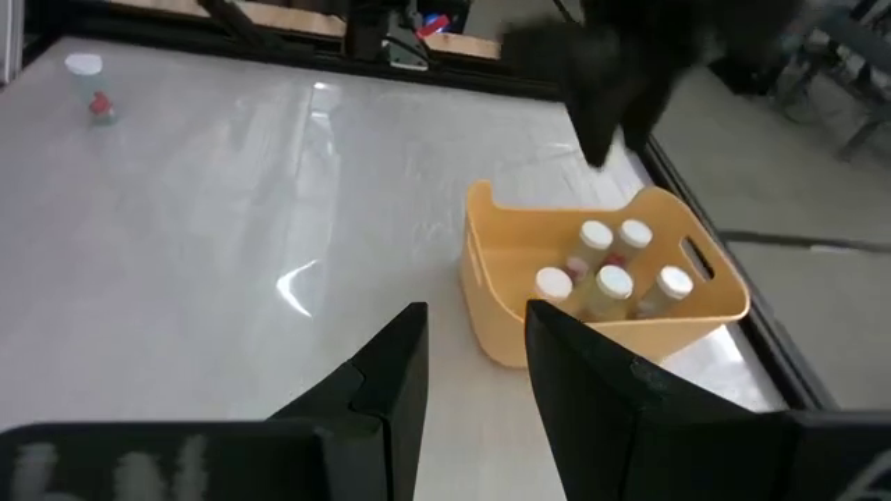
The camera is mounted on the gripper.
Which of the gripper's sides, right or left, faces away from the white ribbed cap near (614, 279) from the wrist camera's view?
left
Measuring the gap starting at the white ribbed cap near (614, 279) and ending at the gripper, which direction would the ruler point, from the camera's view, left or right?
left
